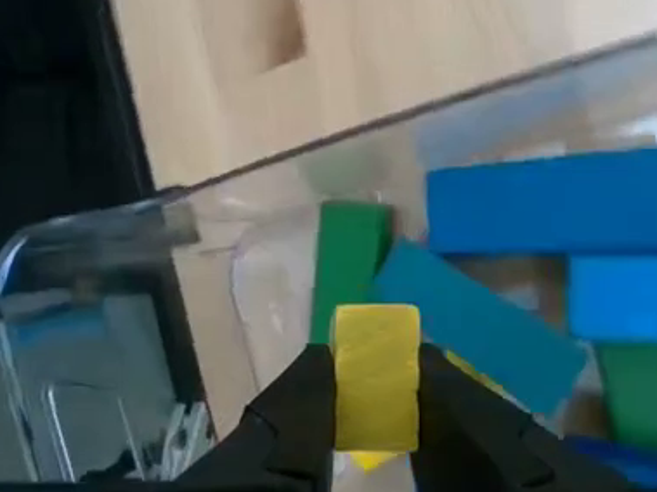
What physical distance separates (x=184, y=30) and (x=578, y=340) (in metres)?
0.203

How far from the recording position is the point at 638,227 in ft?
0.533

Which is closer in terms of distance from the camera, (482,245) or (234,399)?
(482,245)

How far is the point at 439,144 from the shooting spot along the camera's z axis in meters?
0.211

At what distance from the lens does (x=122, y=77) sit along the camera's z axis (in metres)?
0.268

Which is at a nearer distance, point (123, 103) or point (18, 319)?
point (18, 319)

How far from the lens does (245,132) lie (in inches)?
9.64

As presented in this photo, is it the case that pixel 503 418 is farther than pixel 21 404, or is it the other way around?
pixel 21 404

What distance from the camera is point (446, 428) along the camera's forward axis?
7.7 cm

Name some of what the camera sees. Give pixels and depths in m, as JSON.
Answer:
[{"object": "yellow block", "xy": [375, 345], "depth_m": 0.094}]

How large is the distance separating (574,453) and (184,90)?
232 mm

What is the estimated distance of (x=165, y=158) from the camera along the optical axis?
26.4 centimetres

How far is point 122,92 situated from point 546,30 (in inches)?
7.44

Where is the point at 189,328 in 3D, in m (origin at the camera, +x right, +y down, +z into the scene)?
(-0.068, 0.041, 0.272)

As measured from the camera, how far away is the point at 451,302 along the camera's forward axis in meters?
0.189

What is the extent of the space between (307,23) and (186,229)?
10.7cm

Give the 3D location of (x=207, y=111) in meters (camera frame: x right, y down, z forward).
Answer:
(-0.054, -0.059, 0.251)

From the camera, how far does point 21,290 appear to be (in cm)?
17.4
